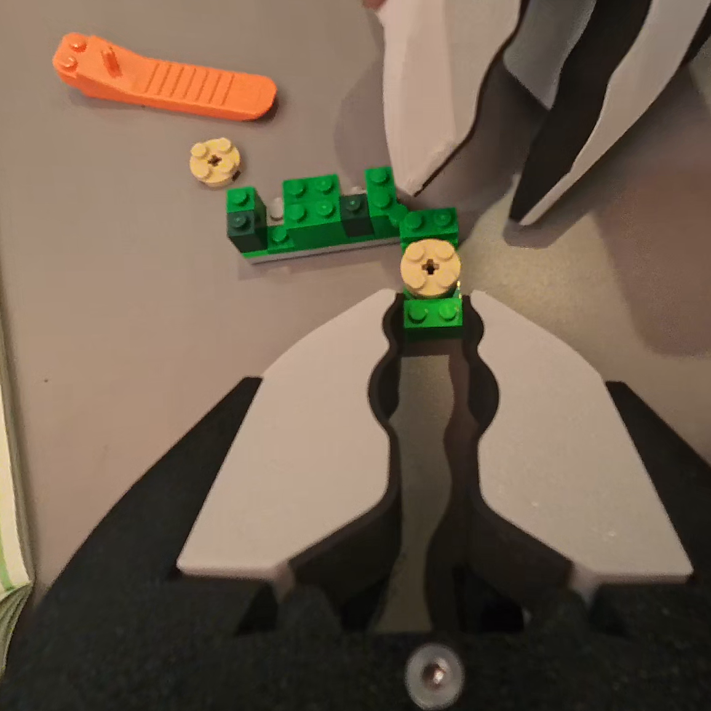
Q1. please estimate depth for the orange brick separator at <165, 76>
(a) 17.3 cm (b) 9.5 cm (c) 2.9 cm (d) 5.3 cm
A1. a

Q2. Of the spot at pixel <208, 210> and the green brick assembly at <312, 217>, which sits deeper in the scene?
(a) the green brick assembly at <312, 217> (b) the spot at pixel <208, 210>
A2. b

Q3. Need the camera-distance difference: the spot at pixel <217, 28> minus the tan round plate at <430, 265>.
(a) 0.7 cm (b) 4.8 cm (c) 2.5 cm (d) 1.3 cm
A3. b

